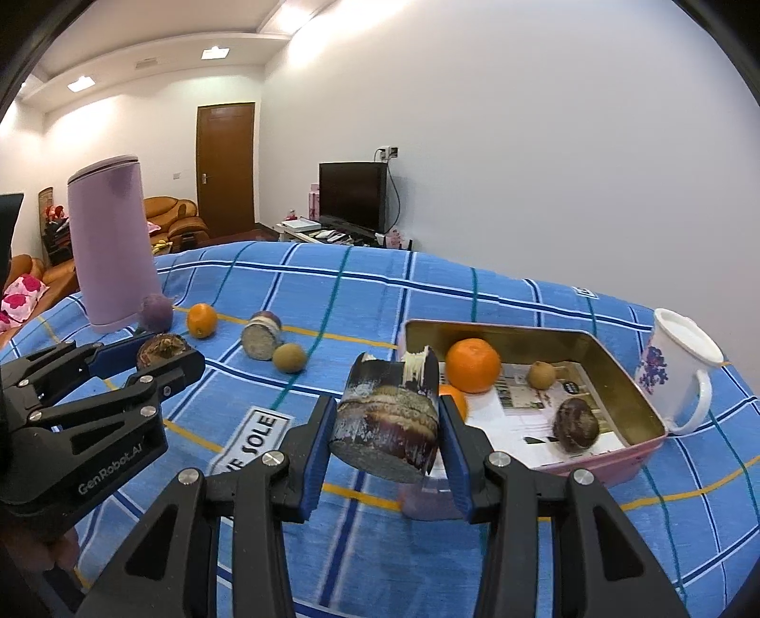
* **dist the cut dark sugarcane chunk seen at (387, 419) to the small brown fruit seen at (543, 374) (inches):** 7.9
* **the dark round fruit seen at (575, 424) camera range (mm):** 167
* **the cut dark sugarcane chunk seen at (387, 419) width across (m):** 0.036
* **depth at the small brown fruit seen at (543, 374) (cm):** 23.3
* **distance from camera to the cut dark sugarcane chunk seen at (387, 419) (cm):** 9.1
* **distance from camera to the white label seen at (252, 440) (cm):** 17.9
